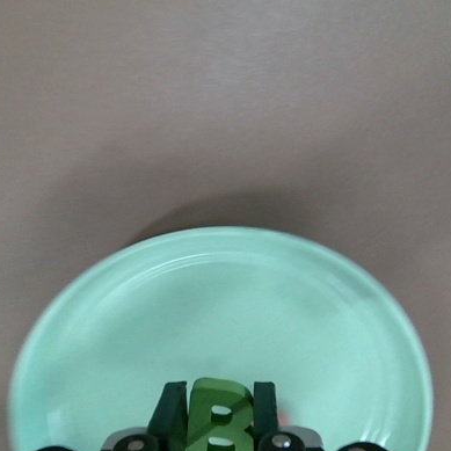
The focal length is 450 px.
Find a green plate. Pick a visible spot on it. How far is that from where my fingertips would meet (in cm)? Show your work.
Where the fingertips would meet: pixel (218, 406), depth ≈ 16.4 cm
Green plate: pixel (244, 305), depth ≈ 21.9 cm
Forward = object depth - fingertip depth = 21.9 - 16.4 = 5.5 cm
Right of the fingertips ≈ 0.9 cm
Down from the fingertips ≈ -2.9 cm
Straight-line distance = sqrt(forward^2 + right^2 + down^2) = sqrt(5.5^2 + 0.9^2 + (-2.9)^2) = 6.3 cm
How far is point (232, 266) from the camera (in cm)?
21.2
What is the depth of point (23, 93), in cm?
19.3
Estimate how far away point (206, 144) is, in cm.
20.2
